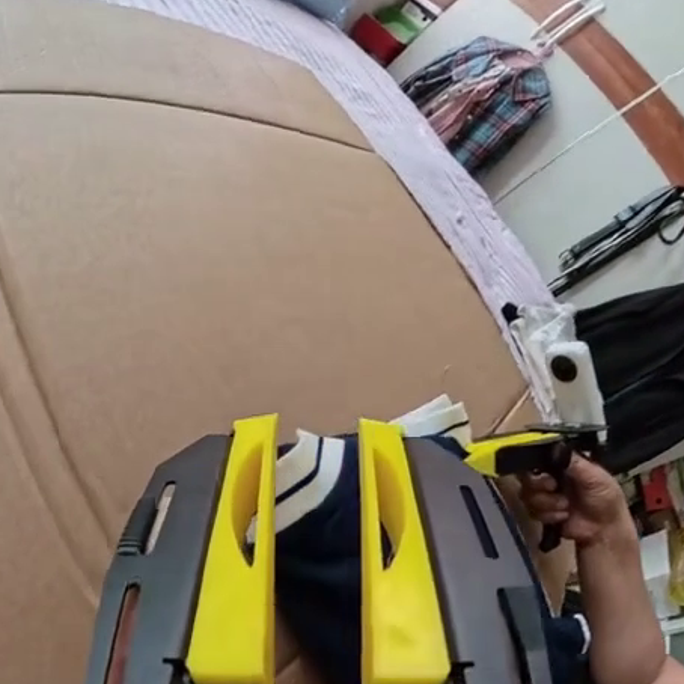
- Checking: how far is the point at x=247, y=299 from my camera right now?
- The camera sees the point at x=247, y=299 at a depth of 0.38 meters.
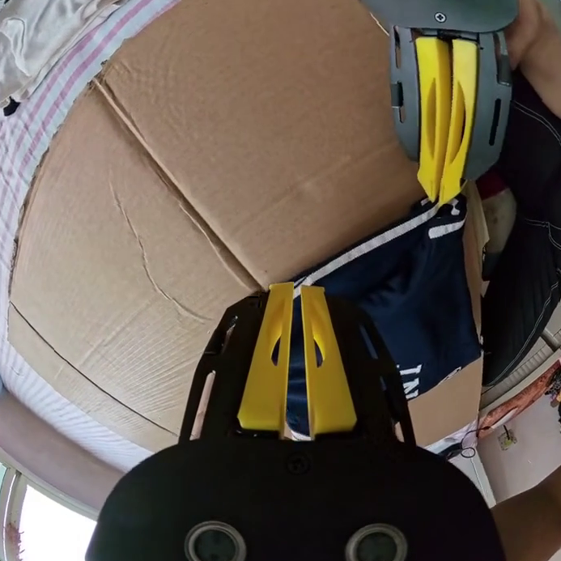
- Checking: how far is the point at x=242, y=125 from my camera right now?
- The camera sees the point at x=242, y=125 at a depth of 0.20 meters.
